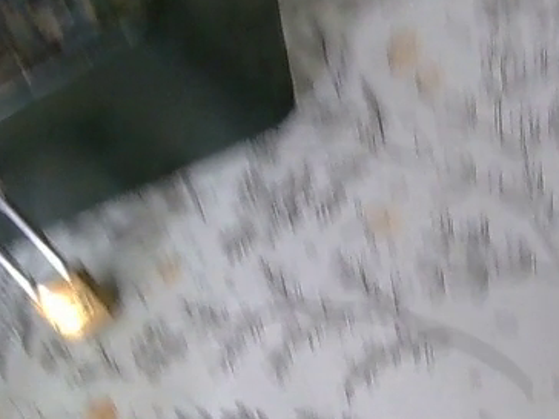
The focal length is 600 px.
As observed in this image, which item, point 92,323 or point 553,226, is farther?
point 92,323

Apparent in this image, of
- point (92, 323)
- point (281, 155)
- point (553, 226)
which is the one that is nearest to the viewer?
point (553, 226)

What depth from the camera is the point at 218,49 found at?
20.5cm

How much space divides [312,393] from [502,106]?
0.395 feet

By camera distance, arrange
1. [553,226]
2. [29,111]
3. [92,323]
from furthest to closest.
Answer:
[92,323] → [29,111] → [553,226]

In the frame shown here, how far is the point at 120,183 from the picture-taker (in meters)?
0.268

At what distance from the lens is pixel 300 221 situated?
0.233 meters

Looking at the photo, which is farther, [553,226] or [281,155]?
[281,155]

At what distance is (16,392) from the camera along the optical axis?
0.942 feet

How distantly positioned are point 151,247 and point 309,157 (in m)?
0.083

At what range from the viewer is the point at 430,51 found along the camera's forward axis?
0.224 m

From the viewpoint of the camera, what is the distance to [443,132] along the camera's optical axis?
0.695ft

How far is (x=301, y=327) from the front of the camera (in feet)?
0.718

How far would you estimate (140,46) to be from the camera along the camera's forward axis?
18.8cm

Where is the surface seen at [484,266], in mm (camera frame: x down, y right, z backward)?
(19, 67, -191)

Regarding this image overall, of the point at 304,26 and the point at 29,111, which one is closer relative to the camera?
the point at 29,111

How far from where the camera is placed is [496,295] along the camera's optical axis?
0.186 meters

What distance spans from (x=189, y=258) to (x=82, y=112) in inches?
2.91

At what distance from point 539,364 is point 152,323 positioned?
0.156 m

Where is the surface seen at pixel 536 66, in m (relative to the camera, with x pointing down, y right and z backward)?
(-0.049, 0.088, -0.201)

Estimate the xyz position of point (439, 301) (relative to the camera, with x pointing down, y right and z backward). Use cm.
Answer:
(3.1, 5.4, -19.5)

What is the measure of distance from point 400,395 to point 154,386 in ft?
0.347

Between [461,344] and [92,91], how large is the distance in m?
0.146
